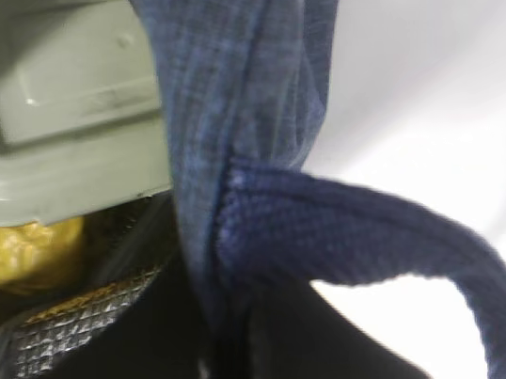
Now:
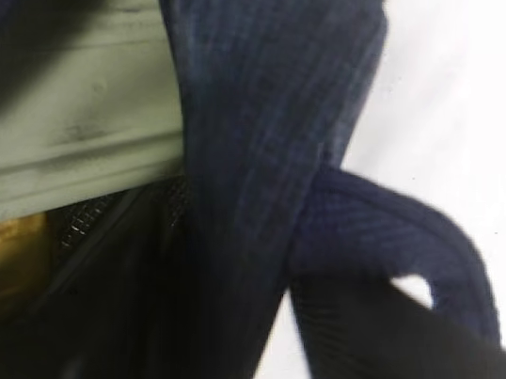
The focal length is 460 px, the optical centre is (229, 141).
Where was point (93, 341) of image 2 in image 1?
on the gripper
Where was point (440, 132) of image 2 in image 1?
out of view
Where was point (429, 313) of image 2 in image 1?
on the gripper
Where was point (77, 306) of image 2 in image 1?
on the gripper
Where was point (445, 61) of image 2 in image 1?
out of view
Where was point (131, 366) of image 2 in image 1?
on the gripper
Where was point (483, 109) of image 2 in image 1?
out of view
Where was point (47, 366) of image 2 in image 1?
on the gripper
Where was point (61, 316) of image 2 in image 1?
on the gripper
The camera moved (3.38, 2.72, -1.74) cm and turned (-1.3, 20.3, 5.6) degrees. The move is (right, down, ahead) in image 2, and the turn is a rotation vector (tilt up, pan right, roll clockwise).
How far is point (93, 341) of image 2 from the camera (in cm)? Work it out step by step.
In image 1: it moves with the camera, so can't triangulate
Depth by eye ≈ 6.5 cm
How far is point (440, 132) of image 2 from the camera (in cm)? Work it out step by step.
In image 1: out of view, so can't triangulate
Depth by eye ≈ 27.8 cm
